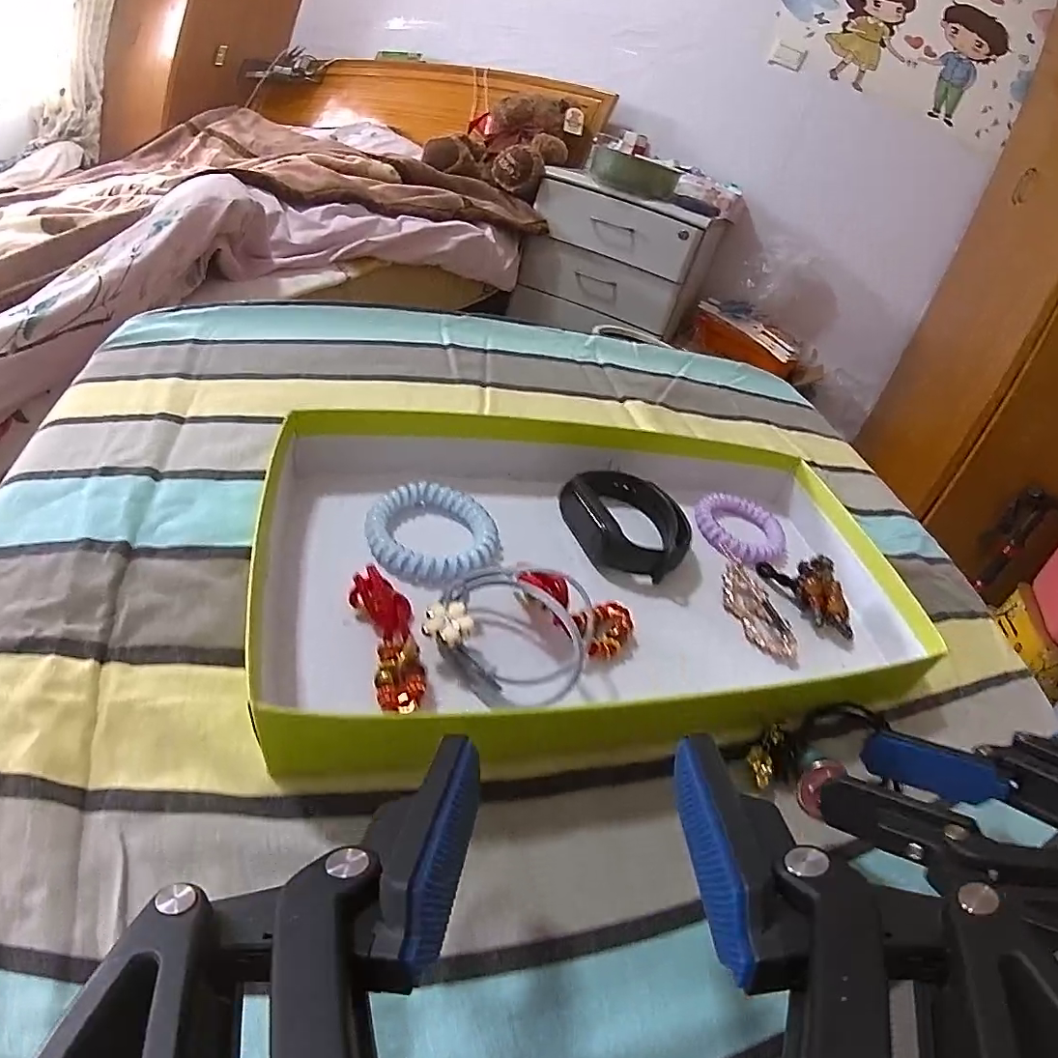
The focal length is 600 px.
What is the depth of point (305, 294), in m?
0.740
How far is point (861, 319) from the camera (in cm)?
145.7
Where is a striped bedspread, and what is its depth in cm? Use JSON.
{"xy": [151, 452], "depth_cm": 22.1}
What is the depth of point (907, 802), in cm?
15.5
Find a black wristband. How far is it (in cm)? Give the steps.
Position in the image: (586, 514)
Edge pixels: (559, 504), (690, 542)
Apparent span = √((690 − 559)² + (542 − 504)²) = 136 px
Real span ≈ 6.1 cm
Distance from the camera = focal length × real span / apparent span = 600 × 6.1 / 136 = 26.9 cm
